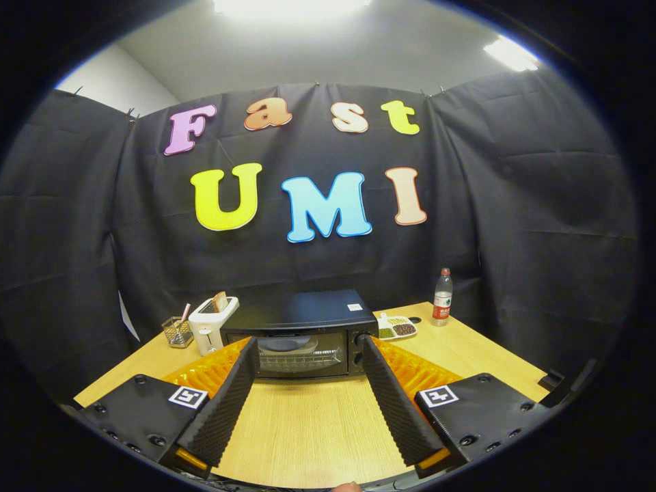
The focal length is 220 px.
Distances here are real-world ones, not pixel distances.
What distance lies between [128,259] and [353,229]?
3.620ft

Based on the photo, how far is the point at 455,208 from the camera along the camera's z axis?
0.918 metres

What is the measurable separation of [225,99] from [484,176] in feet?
4.365

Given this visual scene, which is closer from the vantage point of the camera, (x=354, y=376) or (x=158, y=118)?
(x=354, y=376)

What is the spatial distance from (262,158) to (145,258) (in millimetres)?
770

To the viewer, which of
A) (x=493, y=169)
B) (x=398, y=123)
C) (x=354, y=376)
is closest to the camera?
(x=354, y=376)

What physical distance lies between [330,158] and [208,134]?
0.610 m

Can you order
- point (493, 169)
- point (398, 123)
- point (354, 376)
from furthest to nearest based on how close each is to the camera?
point (398, 123) → point (493, 169) → point (354, 376)

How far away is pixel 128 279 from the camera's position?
0.733 m

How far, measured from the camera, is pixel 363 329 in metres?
0.404

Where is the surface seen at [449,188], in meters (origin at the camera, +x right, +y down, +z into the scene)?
(0.608, -0.330, 0.942)

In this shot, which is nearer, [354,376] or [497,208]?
[354,376]

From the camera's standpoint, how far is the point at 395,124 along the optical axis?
0.930m

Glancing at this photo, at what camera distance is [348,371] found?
410 mm

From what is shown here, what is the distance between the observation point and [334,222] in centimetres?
92.3

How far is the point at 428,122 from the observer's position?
94.8cm

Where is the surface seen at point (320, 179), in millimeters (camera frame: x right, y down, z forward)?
(-28, -327, 903)

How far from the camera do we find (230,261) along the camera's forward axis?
2.796 feet

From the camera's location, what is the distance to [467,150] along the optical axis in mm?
805

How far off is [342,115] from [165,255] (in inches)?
44.68

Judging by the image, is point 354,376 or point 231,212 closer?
point 354,376

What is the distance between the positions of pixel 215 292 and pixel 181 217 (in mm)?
411

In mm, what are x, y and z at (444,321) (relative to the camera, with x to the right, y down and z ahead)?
(392, 284, 618)
